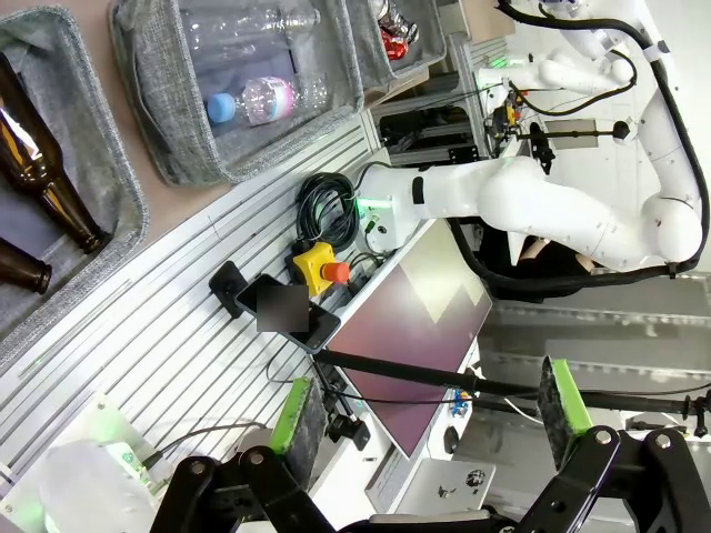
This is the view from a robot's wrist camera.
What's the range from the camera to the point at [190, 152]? It's roughly 32.7 centimeters from the lens.
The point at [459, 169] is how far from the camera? That's 77.9 centimeters.
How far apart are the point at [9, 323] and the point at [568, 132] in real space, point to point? The distance is about 282.6 centimeters.
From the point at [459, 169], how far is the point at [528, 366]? About 264.8 centimeters apart.
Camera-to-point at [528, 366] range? Maybe 295.3 centimeters.
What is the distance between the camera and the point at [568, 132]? 229.3 centimeters from the camera.
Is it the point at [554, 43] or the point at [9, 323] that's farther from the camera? The point at [554, 43] is further.
